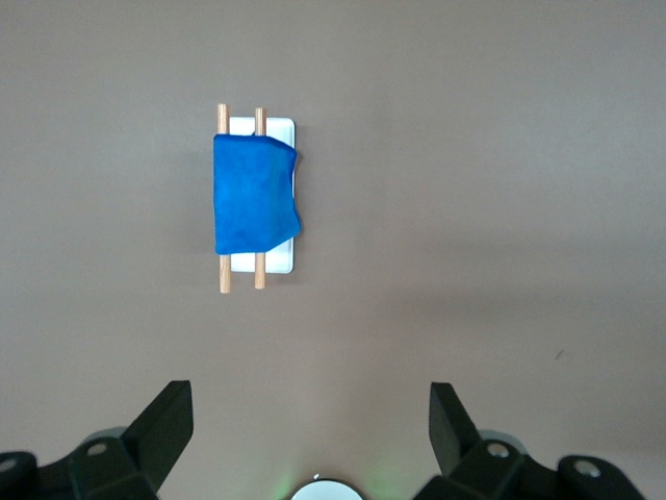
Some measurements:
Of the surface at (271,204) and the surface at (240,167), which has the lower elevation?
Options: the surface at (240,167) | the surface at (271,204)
the surface at (271,204)
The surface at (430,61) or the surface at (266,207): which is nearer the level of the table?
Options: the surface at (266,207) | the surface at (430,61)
the surface at (430,61)
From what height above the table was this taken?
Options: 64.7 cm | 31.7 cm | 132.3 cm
64.7 cm
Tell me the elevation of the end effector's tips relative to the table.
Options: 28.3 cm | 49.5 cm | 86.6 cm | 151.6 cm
49.5 cm
